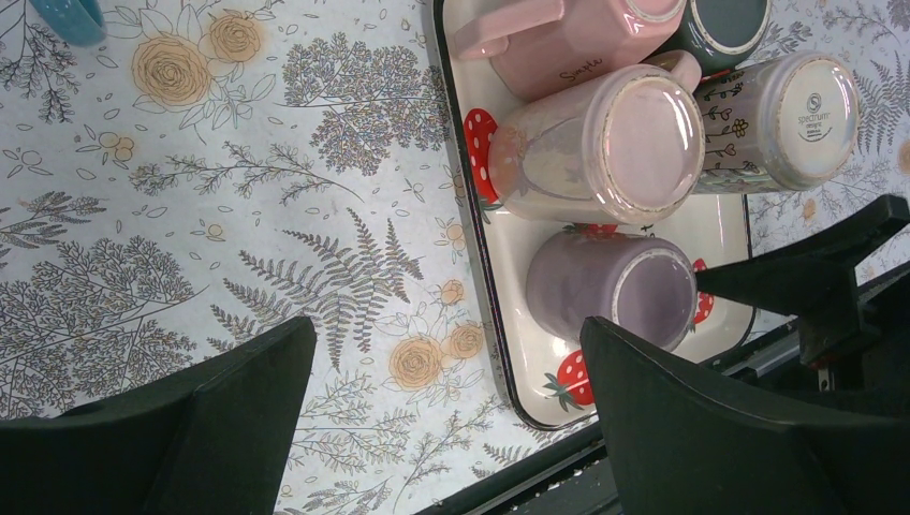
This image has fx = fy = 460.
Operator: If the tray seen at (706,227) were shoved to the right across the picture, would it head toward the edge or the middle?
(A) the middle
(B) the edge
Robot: (B)
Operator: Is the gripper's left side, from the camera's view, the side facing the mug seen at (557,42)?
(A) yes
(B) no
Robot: (B)
